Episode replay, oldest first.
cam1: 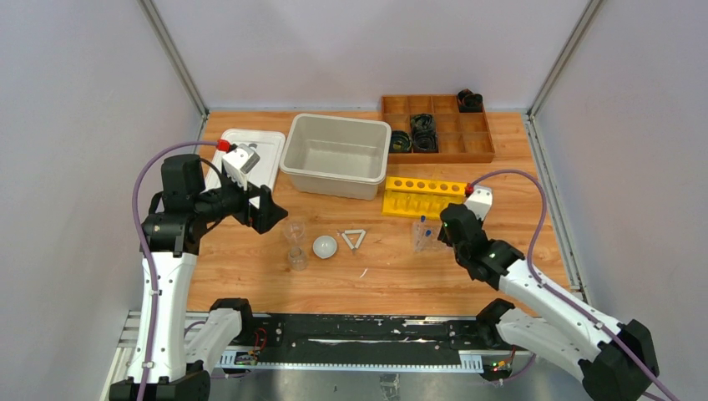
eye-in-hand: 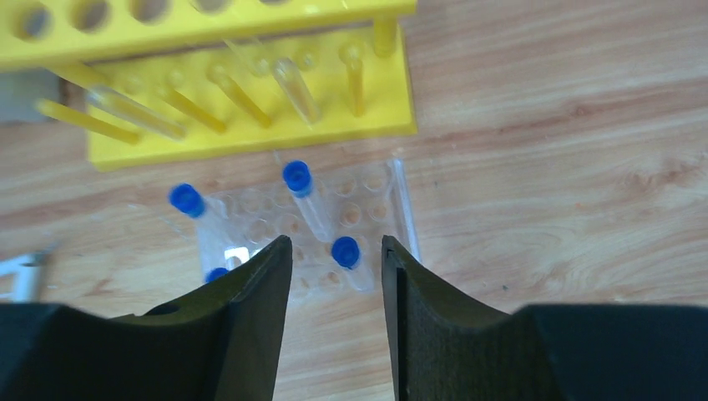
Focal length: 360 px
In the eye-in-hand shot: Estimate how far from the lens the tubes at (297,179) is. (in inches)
7 inches.
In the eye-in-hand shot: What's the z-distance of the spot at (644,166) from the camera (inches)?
9 inches.
